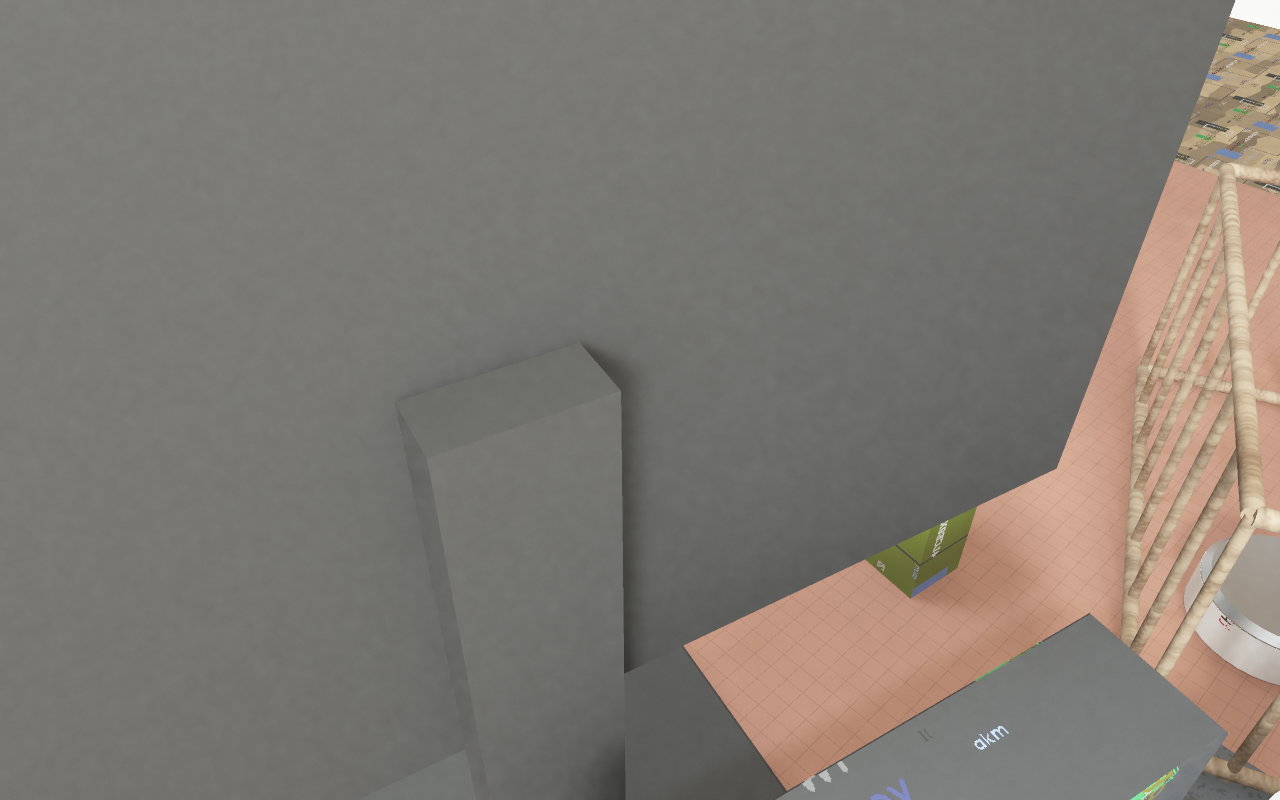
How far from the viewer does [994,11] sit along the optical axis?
0.290 m

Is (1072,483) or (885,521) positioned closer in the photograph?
(885,521)

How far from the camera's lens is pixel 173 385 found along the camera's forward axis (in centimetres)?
22.7

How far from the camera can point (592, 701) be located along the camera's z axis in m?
0.346

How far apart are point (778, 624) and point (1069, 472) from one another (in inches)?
9.44

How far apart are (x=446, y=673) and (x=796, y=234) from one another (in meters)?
0.190

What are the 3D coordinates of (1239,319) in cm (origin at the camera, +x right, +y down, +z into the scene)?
(29.7, -4.0, 48.3)

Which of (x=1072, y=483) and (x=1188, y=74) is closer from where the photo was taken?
(x=1188, y=74)

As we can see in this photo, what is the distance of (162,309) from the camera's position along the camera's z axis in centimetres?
21.5

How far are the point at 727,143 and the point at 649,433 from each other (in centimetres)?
9.9

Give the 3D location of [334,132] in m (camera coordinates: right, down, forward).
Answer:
(-0.066, -0.058, 0.212)

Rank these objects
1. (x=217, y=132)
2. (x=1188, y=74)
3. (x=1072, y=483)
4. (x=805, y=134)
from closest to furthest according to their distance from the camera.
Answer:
(x=217, y=132), (x=805, y=134), (x=1188, y=74), (x=1072, y=483)

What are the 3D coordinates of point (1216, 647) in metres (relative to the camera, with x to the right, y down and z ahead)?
(0.311, 0.134, 0.526)

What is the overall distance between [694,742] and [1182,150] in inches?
129.05

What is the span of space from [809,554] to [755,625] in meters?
0.143

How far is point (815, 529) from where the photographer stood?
0.408 metres

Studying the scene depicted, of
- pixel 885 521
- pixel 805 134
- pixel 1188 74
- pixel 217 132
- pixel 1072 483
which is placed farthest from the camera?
pixel 1072 483

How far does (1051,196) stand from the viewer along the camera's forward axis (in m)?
0.357

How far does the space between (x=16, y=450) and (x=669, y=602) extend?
235mm

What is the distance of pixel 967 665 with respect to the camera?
1.729ft

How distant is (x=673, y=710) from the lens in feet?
1.620

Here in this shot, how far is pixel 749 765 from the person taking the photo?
0.471 m

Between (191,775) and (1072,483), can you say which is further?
(1072,483)
